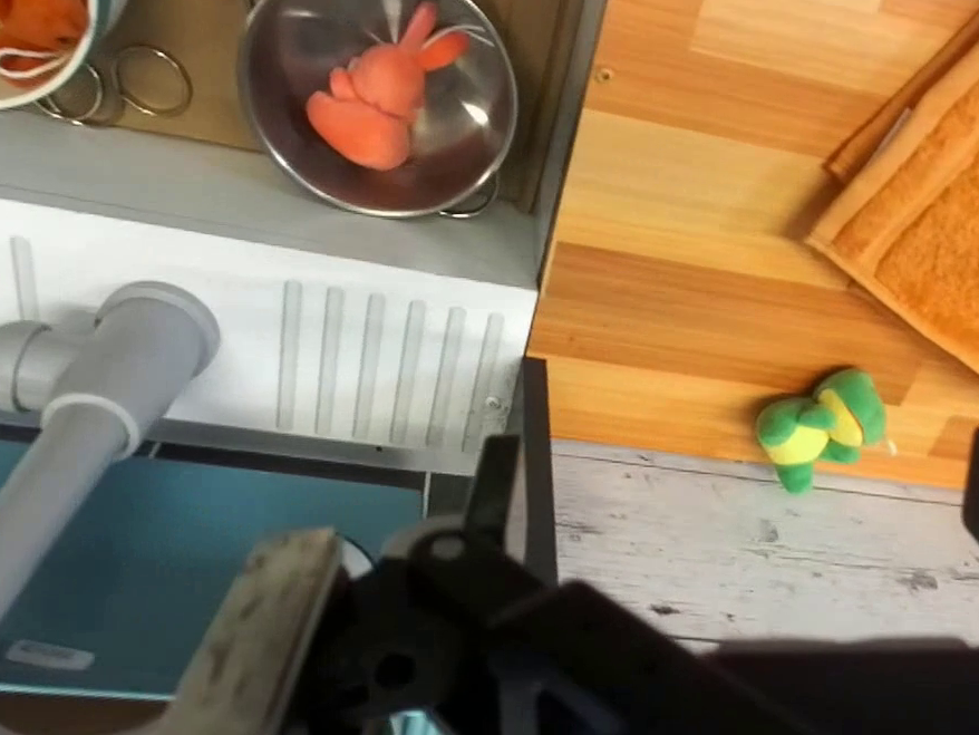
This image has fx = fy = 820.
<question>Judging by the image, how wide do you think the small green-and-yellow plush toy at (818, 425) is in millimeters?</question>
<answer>Somewhere near 42 millimetres.</answer>
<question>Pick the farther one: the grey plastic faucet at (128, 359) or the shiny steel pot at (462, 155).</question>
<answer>I'd go with the shiny steel pot.</answer>
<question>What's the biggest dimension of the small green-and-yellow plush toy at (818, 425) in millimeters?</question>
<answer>62 millimetres, roughly.</answer>
